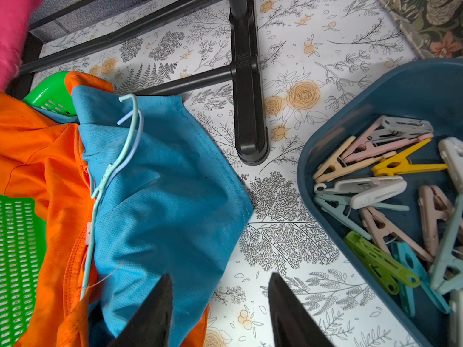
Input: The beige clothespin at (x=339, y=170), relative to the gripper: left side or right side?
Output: right
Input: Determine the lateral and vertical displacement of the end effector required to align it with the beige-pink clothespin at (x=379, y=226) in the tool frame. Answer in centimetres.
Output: 15.9 cm right, 4.8 cm down
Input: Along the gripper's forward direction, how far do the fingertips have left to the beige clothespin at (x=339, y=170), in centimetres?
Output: 12.8 cm
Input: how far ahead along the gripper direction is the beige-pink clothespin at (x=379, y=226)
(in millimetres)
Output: 94 mm
